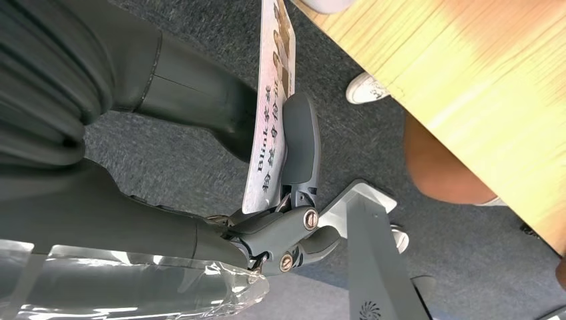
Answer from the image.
Query: Is point (387, 219) nearer to the camera than point (360, 17), or the other way round?
Result: point (360, 17)
Query: Find the distance between point (354, 176) and the camera. I need it in cm. Number only.
Result: 125.8
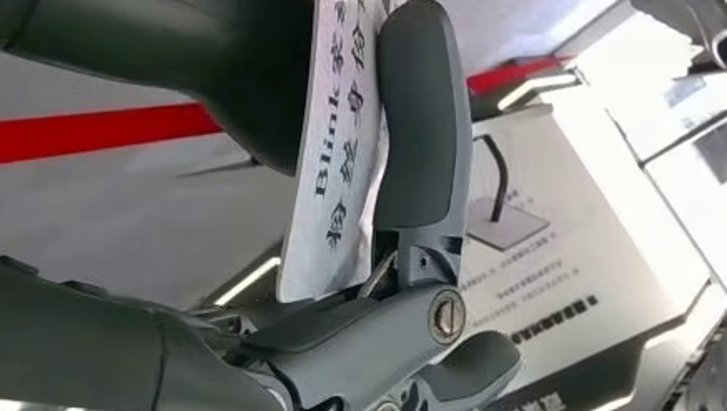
Query: Is point (711, 172) nearer to the camera than point (603, 70), or the other way round?
Result: point (711, 172)
Query: Find the distance between point (618, 283) and the camera. I need it in cm. Number only.
Result: 414.0
